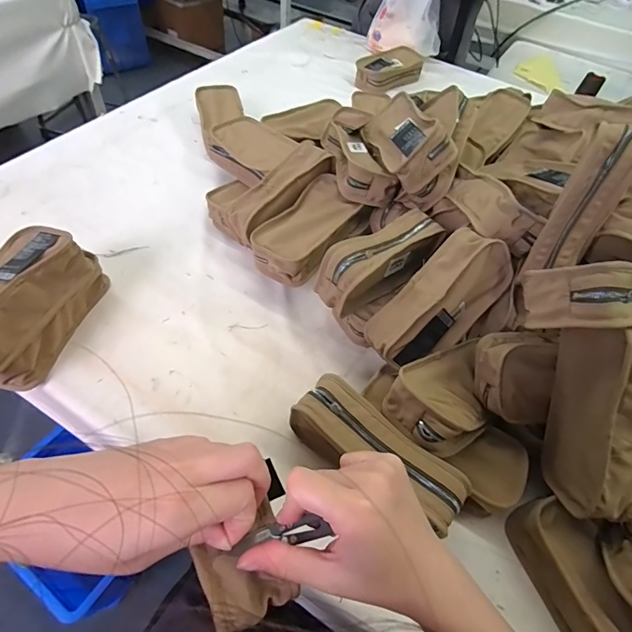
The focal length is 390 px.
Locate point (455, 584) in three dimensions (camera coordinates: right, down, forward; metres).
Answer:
(0.086, 0.166, 0.240)

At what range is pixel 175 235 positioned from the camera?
63.4cm

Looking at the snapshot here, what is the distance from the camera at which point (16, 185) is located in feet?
2.189

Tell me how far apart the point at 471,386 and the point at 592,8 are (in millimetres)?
1994

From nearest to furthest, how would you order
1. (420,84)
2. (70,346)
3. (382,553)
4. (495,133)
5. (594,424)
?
(382,553), (594,424), (70,346), (495,133), (420,84)

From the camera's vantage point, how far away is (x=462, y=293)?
0.457 m

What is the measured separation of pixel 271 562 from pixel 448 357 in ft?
1.027

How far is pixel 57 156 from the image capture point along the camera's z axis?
2.365 feet

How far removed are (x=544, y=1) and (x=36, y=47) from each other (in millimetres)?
1872

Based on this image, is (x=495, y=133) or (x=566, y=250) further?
(x=495, y=133)

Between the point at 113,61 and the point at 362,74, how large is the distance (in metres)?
1.875

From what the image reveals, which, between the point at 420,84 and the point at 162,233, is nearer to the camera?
the point at 162,233

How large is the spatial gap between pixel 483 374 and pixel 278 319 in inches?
10.89

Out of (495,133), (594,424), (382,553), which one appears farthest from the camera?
(495,133)

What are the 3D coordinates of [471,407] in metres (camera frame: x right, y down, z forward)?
(0.171, 0.100, 0.429)

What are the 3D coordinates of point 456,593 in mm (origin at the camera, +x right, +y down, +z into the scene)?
(86, 170, 239)

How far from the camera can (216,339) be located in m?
0.530

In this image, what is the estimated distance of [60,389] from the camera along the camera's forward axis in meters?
0.466

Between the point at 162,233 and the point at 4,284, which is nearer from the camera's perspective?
the point at 4,284

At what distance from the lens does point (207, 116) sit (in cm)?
74.4

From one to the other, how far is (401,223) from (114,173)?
1.750 feet

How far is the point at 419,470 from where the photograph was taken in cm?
37.7

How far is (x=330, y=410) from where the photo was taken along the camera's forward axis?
40.0 centimetres
